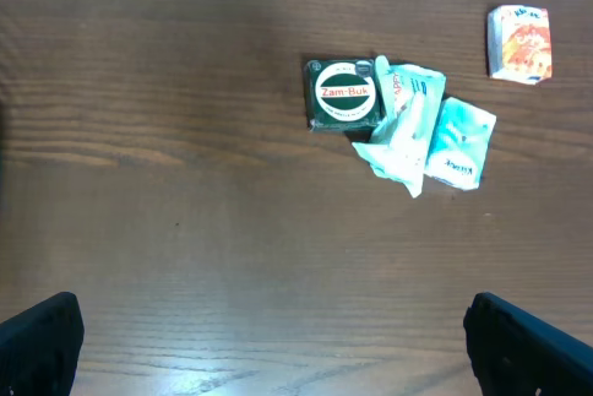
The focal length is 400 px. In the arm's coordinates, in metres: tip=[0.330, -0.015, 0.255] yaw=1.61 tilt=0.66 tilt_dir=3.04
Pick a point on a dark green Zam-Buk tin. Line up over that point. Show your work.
Dark green Zam-Buk tin: at (344, 107)
Spot straight below the gripper: (234, 271)
Gap right in the image ≈ 0.094 m
Gap up in the image ≈ 0.146 m
Image right, in the arm's axes = (cos(yaw), sin(yaw)) = (cos(1.61), sin(1.61)) = (-0.039, 0.999)
Image up, in the arm's axes = (-sin(yaw), cos(yaw)) = (-0.999, -0.039)
Move = gap right × image right + gap up × image up = 0.094 × (-0.039, 0.999) + 0.146 × (-0.999, -0.039) = (-0.150, 0.088) m
New position = tip + move = (0.330, -0.015) + (-0.150, 0.088) = (0.180, 0.073) m
Distance to move = √((-0.150)² + 0.088²) = 0.174 m
Lined up to begin with (within 0.02 m)? 0.174 ≥ 0.02, so no
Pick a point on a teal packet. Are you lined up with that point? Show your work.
Teal packet: at (467, 121)
Spot straight below the gripper: (234, 271)
Gap right in the image ≈ 0.208 m
Gap up in the image ≈ 0.136 m
Image right, in the arm's axes = (cos(yaw), sin(yaw)) = (cos(1.61), sin(1.61)) = (-0.039, 0.999)
Image up, in the arm's axes = (-sin(yaw), cos(yaw)) = (-0.999, -0.039)
Move = gap right × image right + gap up × image up = 0.208 × (-0.039, 0.999) + 0.136 × (-0.999, -0.039) = (-0.144, 0.202) m
New position = tip + move = (0.330, -0.015) + (-0.144, 0.202) = (0.186, 0.187) m
Distance to move = √((-0.144)² + 0.202²) = 0.248 m
Lined up (within 0.02 m)? 0.248 ≥ 0.02, so no
